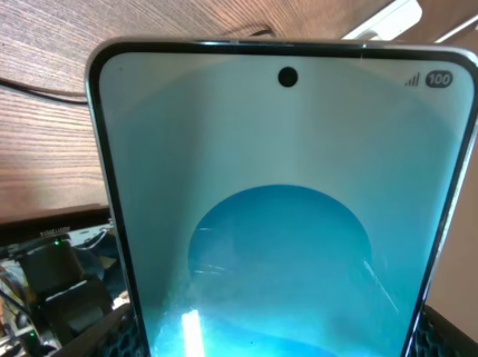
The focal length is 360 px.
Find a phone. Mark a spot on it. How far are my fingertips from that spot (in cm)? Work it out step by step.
Where the fingertips would meet: at (272, 323), depth ≈ 9.5 cm
Phone: at (286, 146), depth ≈ 7.2 cm
Ahead = object depth - fingertip depth = 7.2 - 9.5 = -2.3 cm
Right of the fingertips ≈ 0.3 cm
Down from the fingertips ≈ -4.3 cm
Distance = sqrt(ahead^2 + right^2 + down^2) = sqrt((-2.3)^2 + 0.3^2 + (-4.3)^2) = 4.9 cm
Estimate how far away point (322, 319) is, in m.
0.091
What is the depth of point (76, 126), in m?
0.314
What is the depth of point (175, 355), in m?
0.096
